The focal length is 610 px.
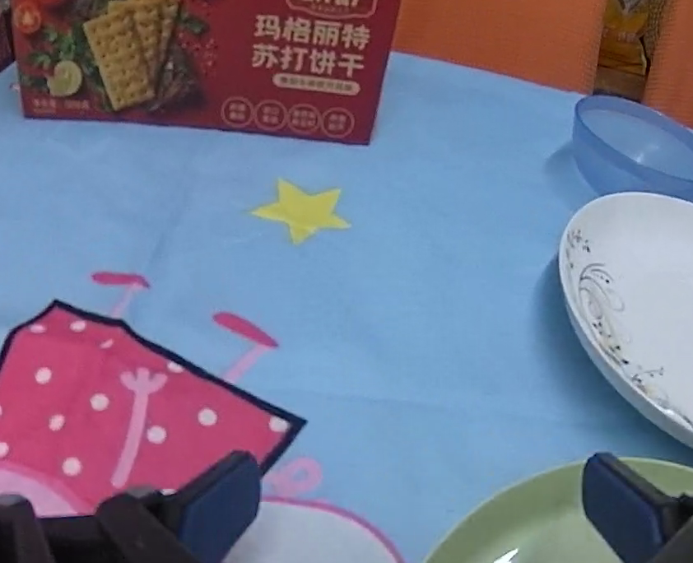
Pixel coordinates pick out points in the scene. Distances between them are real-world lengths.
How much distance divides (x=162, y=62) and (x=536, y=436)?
274 mm

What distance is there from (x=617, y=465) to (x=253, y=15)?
0.279 m

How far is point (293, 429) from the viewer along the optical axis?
0.210 m

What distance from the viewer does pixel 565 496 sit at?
0.604 feet

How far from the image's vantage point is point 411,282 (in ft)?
0.898

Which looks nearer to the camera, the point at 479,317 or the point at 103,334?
the point at 103,334

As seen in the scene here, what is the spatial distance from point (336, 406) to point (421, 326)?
5.6 cm

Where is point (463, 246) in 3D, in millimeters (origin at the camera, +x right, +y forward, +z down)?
(58, 298, -17)

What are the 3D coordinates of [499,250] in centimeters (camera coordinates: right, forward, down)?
(7.6, 29.9, -1.6)

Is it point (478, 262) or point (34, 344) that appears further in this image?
point (478, 262)

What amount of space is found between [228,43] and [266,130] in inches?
2.28

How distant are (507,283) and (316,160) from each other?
0.423 feet

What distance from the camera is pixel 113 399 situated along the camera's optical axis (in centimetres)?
20.6

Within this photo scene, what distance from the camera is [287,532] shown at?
0.592 ft

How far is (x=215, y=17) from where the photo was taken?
304 millimetres

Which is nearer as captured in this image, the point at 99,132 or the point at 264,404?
the point at 264,404

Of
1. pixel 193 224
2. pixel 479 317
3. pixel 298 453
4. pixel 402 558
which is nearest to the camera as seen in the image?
pixel 402 558

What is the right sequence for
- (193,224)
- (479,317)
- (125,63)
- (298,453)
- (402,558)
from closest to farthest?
1. (402,558)
2. (298,453)
3. (479,317)
4. (193,224)
5. (125,63)

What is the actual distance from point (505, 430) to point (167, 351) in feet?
0.432

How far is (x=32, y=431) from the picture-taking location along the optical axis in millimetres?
193

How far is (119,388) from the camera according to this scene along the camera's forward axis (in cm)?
21.0

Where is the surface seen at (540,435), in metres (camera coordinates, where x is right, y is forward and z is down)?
(0.073, 0.218, 0.058)

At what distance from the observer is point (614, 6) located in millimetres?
1058
